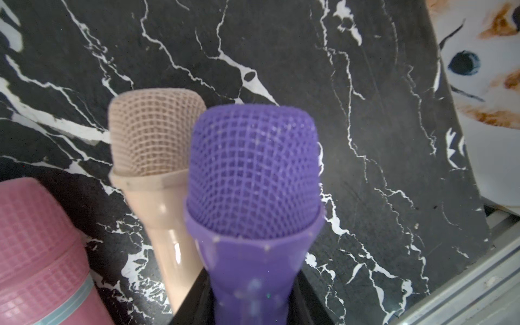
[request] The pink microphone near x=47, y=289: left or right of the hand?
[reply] Confirmed: left.
